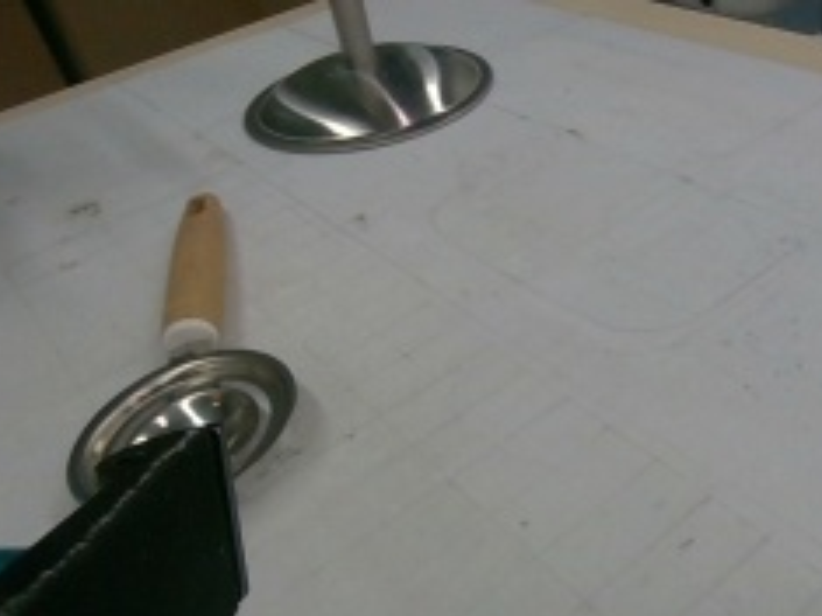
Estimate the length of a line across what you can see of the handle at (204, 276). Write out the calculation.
Real size ~ 2.2 cm
Edges: (168, 273), (224, 279)
Size in pixels = sqrt((224 - 168)**2 + (279 - 273)**2) = 56 px
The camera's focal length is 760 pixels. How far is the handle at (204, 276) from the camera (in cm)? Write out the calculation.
Distance from the camera = focal length * real size / size in pixels = 760 * 2.2 / 56 = 29.9 cm
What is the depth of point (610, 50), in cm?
45.5
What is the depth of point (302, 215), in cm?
35.4
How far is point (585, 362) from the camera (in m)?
0.26
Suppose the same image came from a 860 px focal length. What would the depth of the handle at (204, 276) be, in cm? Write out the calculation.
Distance from the camera = focal length * real size / size in pixels = 860 * 2.2 / 56 = 33.8 cm
